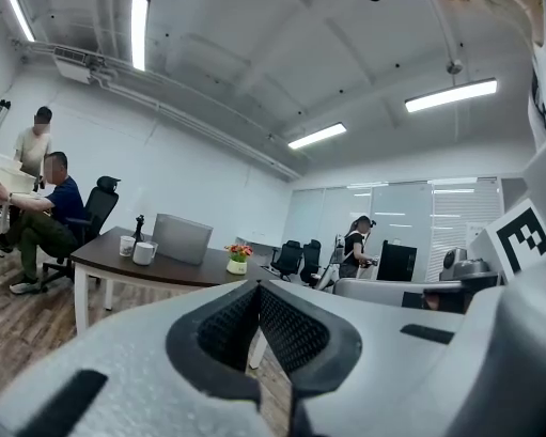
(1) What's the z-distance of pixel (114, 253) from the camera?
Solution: Relative to the camera, pixel (114, 253) sits at a depth of 0.55 meters.
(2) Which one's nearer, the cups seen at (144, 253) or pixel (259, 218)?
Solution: Comparing how far the cups seen at (144, 253) and pixel (259, 218) are from the camera, the nearer is the cups seen at (144, 253).
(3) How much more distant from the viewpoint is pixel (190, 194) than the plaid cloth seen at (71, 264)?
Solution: I don't see the plaid cloth anywhere in the frame.
